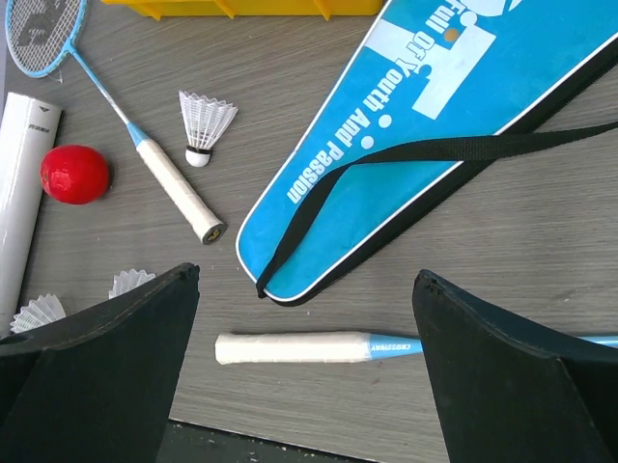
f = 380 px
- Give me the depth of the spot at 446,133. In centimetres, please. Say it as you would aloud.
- Thirty-one centimetres.
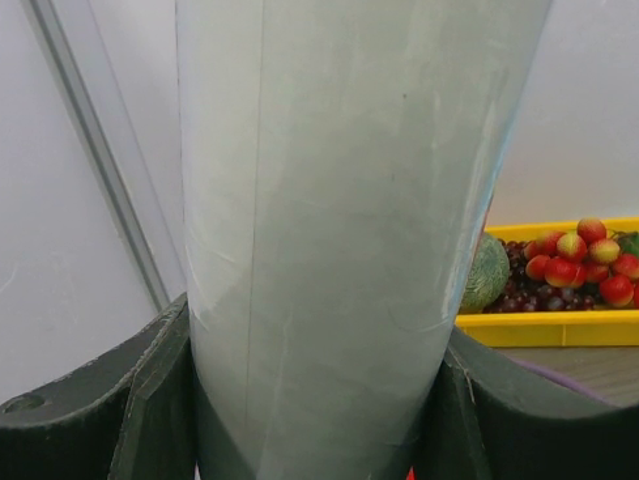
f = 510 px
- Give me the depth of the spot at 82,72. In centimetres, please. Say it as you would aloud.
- Seventy-one centimetres.
